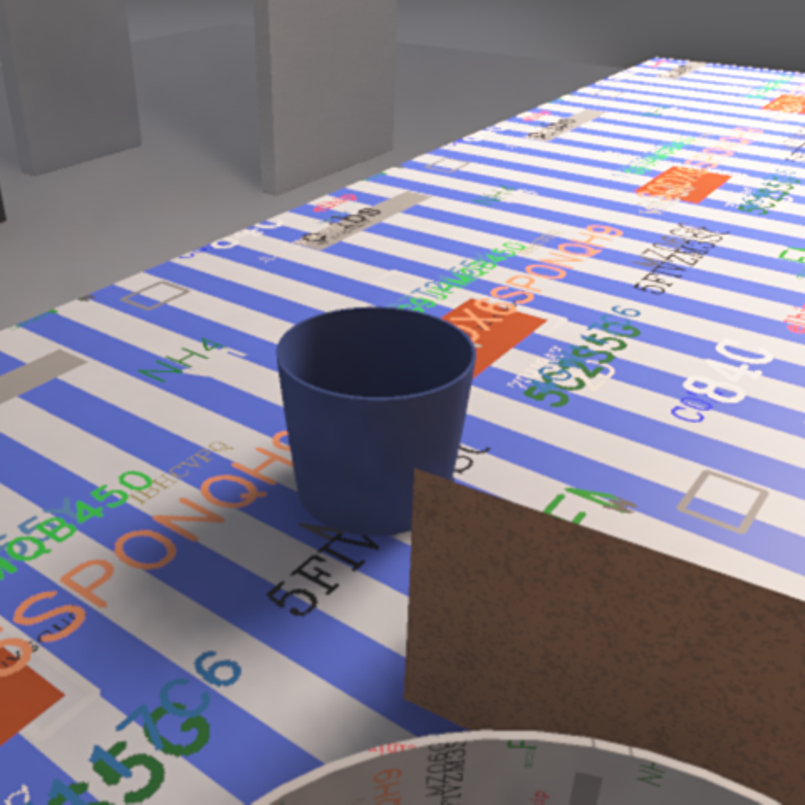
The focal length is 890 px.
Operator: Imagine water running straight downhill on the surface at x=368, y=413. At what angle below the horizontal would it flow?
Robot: 86 deg
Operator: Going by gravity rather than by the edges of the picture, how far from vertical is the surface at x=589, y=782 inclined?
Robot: 0 deg
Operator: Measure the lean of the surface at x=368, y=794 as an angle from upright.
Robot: 0 deg
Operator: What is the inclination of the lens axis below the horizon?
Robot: 31 deg
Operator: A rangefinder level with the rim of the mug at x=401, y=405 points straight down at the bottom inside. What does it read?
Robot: 6.4 centimetres
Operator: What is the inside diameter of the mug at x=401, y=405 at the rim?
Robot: 7.6 centimetres
